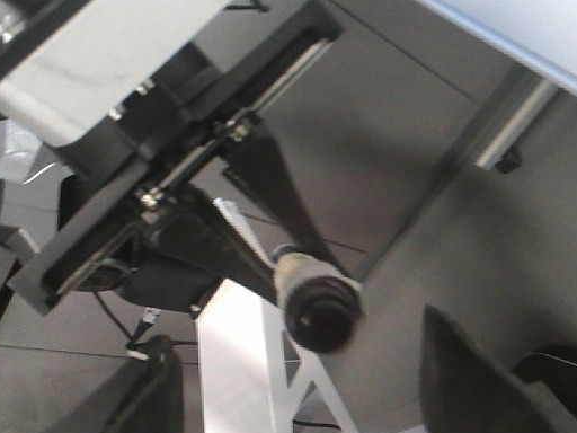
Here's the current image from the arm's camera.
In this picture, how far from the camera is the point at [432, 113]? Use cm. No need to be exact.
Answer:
Its depth is about 102cm.
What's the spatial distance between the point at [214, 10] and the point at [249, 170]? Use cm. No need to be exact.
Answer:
That's roughly 7cm.
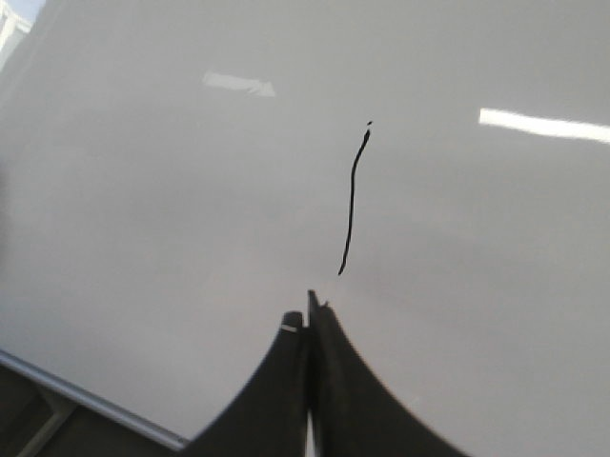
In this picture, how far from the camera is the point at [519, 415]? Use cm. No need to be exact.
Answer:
Its depth is about 36cm.
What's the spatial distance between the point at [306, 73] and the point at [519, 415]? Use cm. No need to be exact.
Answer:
That's roughly 31cm.
